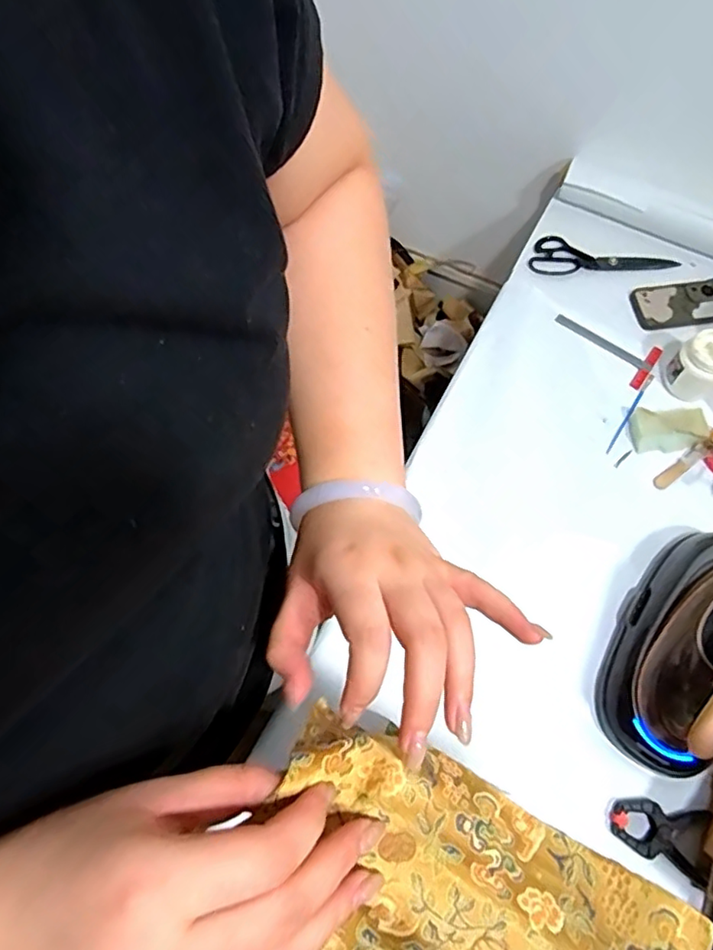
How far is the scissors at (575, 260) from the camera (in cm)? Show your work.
Edges: (527, 262), (679, 262)
Physical size across the view ≈ 26.0 cm
Size in pixels = 679 − 527 = 152 px
Focal length ≈ 580 px
Depth = focal length × physical size ÷ size in pixels = 580 × 26.0 ÷ 152 = 99.2 cm
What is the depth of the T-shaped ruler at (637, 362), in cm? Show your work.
Edges: (555, 321), (660, 357)
Physical size across the view ≈ 17.8 cm
Size in pixels = √((660 − 555)² + (357 − 321)²) = 111 px
Depth = focal length × physical size ÷ size in pixels = 580 × 17.8 ÷ 111 = 93.0 cm
